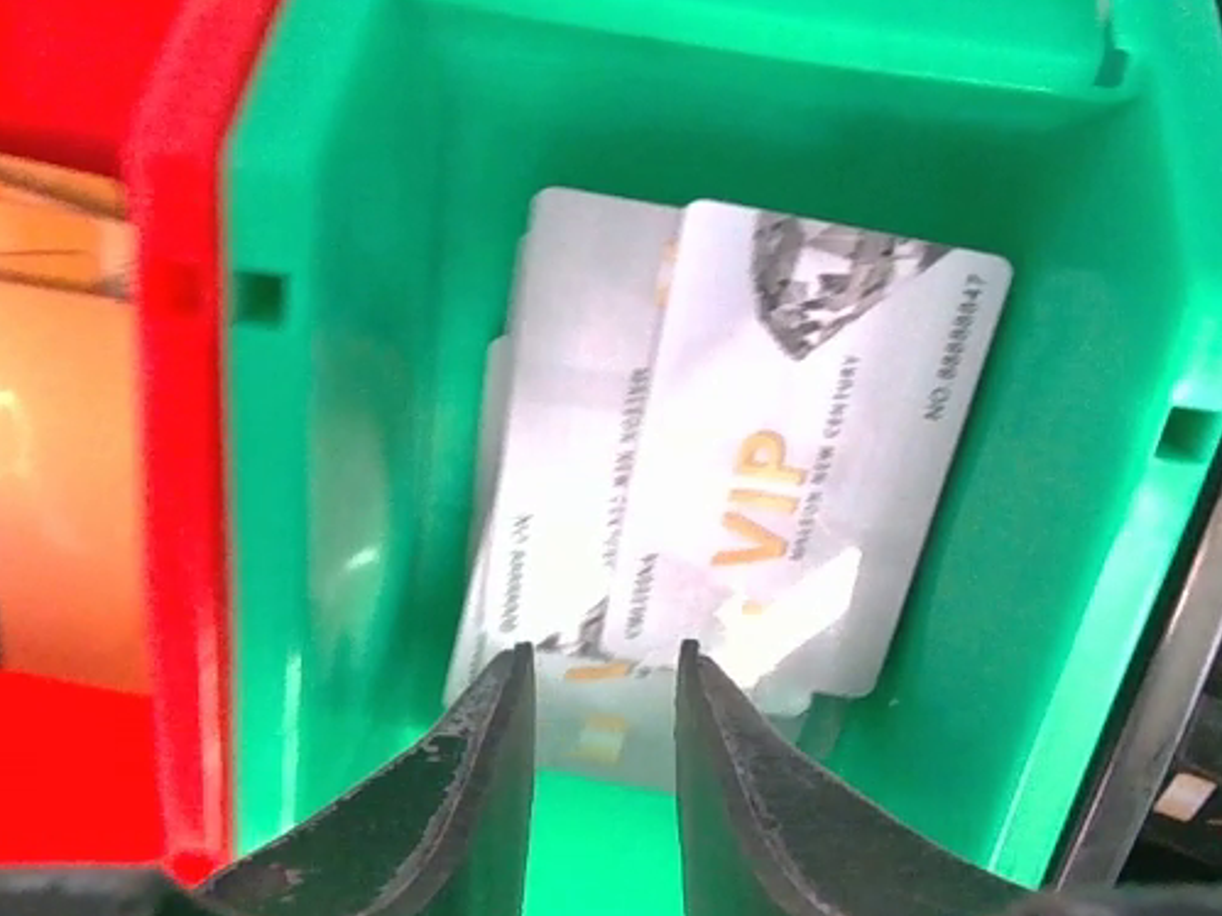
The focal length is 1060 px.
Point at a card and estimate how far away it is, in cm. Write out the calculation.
Location: (824, 336)
Opposite edges: (645, 432), (938, 492)
Apparent size = sqrt((938 - 645)^2 + (492 - 432)^2) = 299 px
Actual size ≈ 5.2 cm
Distance = focal length * actual size / apparent size = 1060 * 5.2 / 299 = 18.4 cm
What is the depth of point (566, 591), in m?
0.197
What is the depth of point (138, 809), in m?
0.204
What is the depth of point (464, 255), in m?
0.189
